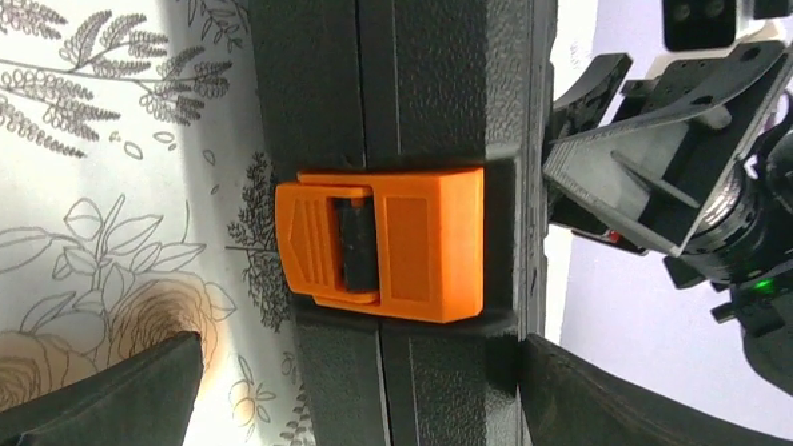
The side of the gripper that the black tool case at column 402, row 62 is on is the right.
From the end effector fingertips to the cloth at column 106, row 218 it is 2.9 inches.
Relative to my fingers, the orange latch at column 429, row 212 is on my right.
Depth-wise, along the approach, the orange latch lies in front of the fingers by 0.3 inches.
